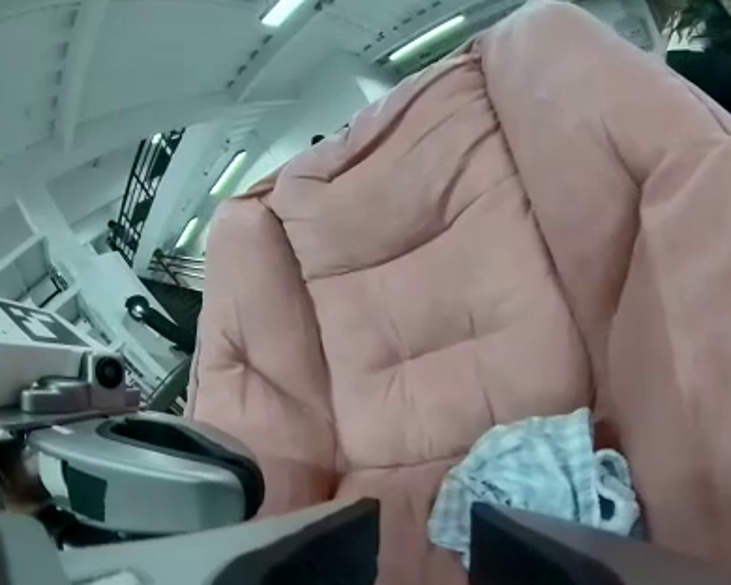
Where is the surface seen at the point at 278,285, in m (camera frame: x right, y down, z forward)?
(-0.135, -0.012, 0.450)

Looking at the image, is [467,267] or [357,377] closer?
[467,267]

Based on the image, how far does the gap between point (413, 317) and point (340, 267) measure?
0.14 metres

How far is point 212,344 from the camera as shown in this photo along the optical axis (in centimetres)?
40.0

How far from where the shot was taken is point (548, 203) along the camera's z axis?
251 millimetres

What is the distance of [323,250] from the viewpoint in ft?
1.45

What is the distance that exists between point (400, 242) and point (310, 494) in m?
0.36

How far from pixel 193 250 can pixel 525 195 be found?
6259 mm

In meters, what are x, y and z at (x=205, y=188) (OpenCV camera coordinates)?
(-2.778, -1.865, 4.813)

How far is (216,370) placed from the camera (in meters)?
0.38

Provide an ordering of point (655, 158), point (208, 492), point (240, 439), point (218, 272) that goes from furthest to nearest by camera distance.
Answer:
point (218, 272)
point (240, 439)
point (655, 158)
point (208, 492)

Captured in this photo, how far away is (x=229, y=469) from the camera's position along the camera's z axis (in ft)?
0.31

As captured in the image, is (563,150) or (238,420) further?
(238,420)

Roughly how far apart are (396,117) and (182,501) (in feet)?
1.40

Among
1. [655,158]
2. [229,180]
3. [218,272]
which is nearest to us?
[655,158]

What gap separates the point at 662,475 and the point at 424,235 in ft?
1.16

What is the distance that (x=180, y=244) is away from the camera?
538.1 cm

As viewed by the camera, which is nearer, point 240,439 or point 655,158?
point 655,158

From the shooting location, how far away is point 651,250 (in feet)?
0.43

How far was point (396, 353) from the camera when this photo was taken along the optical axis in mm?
383

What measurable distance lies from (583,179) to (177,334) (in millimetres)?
2487

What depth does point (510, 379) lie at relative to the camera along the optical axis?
0.27m

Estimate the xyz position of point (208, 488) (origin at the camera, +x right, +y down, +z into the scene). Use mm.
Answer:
(-61, 67, 84)
